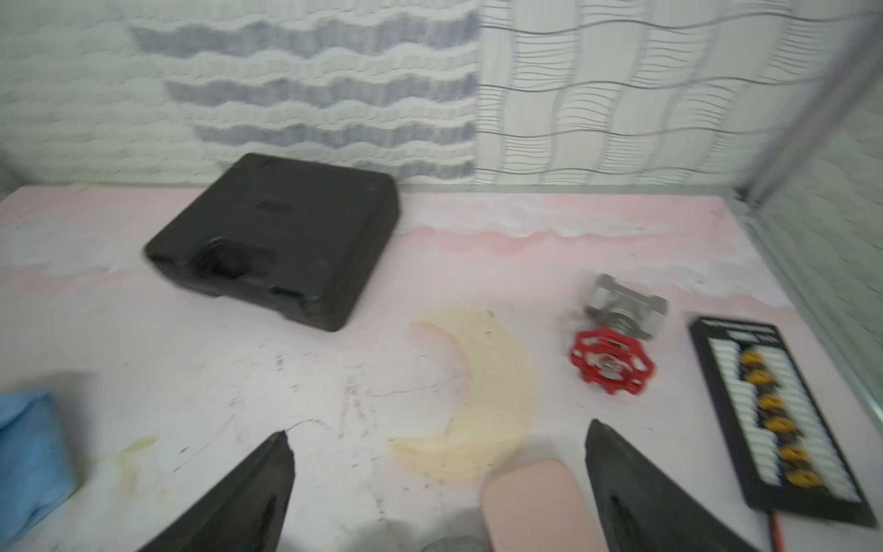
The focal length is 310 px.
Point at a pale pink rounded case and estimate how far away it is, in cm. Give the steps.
Location: (531, 506)
Opposite edges: (488, 532), (584, 502)
Size in the image = sqrt((584 - 488)^2 + (532 - 502)^2) = 101 px
True size: about 6.9 cm
Depth = focal length * true size / size in the image = 310 * 6.9 / 101 = 21.2 cm
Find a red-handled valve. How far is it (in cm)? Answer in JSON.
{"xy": [611, 358], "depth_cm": 25.8}
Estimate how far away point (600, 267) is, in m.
0.368
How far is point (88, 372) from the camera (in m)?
0.324
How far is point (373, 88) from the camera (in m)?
0.393
